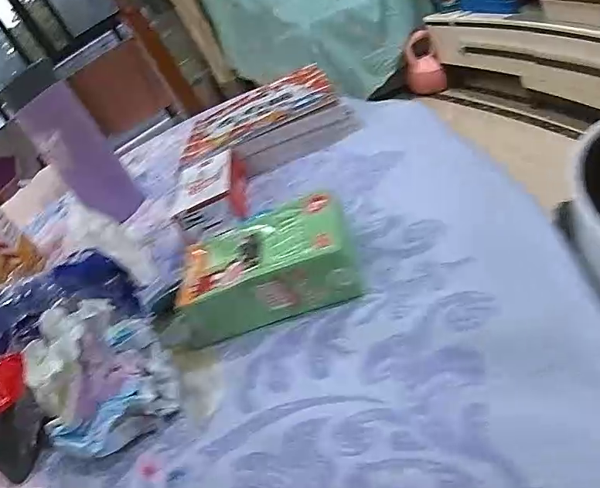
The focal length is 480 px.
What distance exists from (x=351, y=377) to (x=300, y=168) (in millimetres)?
229

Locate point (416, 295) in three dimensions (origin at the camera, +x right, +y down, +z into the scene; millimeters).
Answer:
(49, 20, 197)

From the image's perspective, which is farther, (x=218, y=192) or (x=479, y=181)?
(x=218, y=192)

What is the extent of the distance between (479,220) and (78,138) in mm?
377

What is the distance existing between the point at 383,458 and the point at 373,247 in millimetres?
115

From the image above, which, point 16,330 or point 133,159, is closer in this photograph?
point 16,330

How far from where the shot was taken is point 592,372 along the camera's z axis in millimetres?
132

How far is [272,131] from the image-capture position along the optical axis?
39.6 cm

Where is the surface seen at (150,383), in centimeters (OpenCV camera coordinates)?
(-6.7, 6.2, 20.1)

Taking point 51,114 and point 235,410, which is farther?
point 51,114

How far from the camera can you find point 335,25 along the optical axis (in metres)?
1.687

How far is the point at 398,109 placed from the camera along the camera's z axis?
1.320 ft

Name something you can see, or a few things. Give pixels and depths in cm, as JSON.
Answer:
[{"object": "green carton", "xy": [272, 271], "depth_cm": 20.7}, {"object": "blue wrapper", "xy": [57, 291], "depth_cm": 23.9}, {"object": "counter", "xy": [374, 453], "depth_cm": 14.8}, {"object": "crumpled pale wrapper", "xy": [103, 370], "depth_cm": 19.4}]

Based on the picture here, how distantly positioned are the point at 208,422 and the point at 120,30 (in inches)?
161.97

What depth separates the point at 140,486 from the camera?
0.566 ft

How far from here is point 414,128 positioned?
355 millimetres

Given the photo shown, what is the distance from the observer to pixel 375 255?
0.231 meters

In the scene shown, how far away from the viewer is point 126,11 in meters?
2.374
